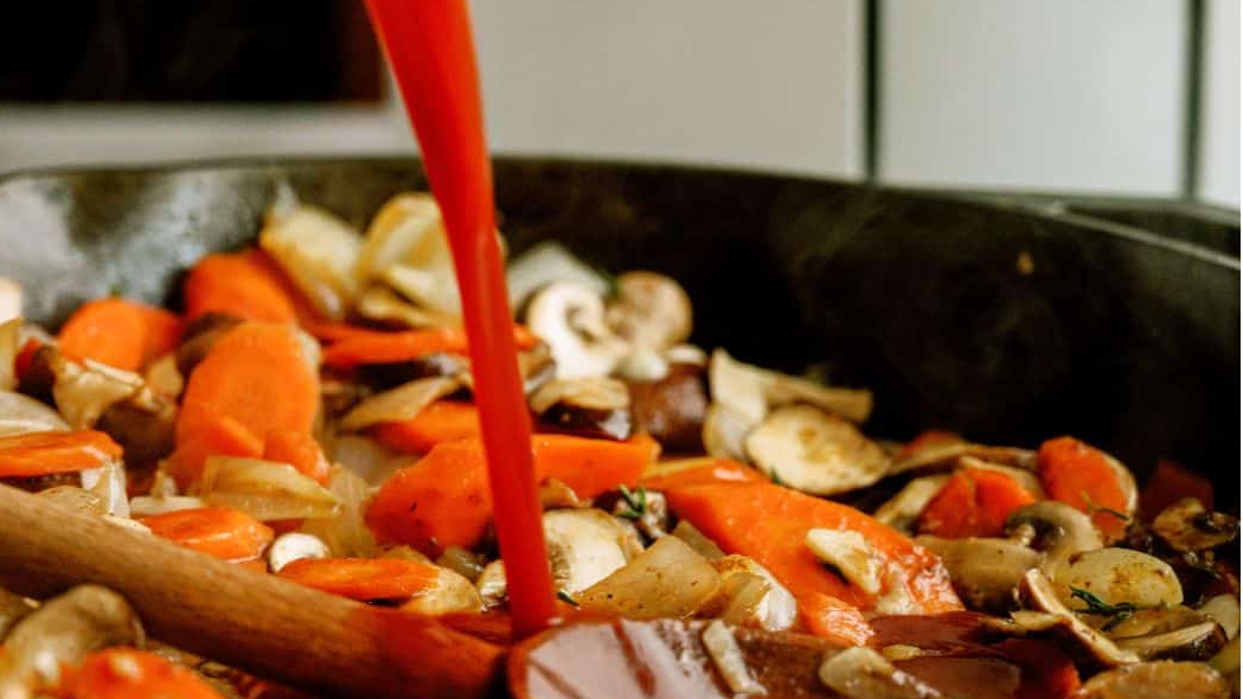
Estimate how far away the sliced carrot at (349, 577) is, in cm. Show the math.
Edges: (278, 572), (436, 581)
True size ≈ 4.0 cm
Apparent size = √((436 − 278)² + (581 − 572)²) = 158 px
Focal length ≈ 4300 px
Depth = focal length × true size ÷ apparent size = 4300 × 4.0 ÷ 158 = 108.9 cm
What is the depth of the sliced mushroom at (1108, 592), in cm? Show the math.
Edges: (1058, 598), (1174, 570)
True size ≈ 3.1 cm
Apparent size = √((1174 − 1058)² + (598 − 570)²) = 119 px
Depth = focal length × true size ÷ apparent size = 4300 × 3.1 ÷ 119 = 112.0 cm
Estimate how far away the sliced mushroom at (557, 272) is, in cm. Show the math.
Edges: (509, 299), (607, 278)
True size ≈ 2.9 cm
Apparent size = √((607 − 509)² + (299 − 278)²) = 100 px
Depth = focal length × true size ÷ apparent size = 4300 × 2.9 ÷ 100 = 124.7 cm
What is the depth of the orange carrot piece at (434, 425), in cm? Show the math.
Edges: (379, 442), (477, 415)
True size ≈ 2.8 cm
Apparent size = √((477 − 379)² + (442 − 415)²) = 102 px
Depth = focal length × true size ÷ apparent size = 4300 × 2.8 ÷ 102 = 118.0 cm
